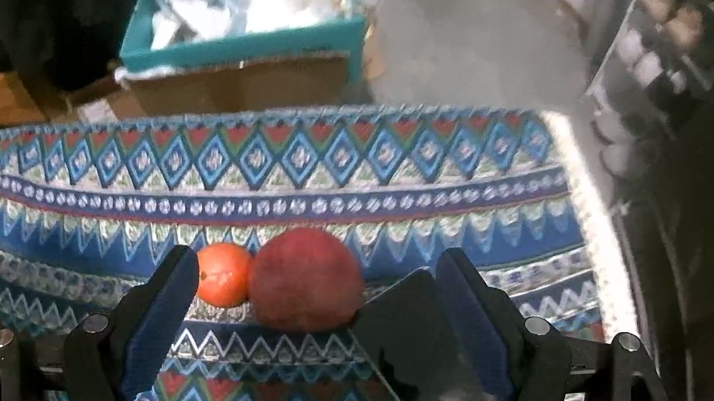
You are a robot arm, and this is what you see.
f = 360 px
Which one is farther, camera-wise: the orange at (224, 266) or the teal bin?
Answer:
The teal bin.
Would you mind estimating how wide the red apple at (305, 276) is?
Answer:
~0.066 metres.
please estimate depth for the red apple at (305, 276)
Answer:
~0.190 metres.
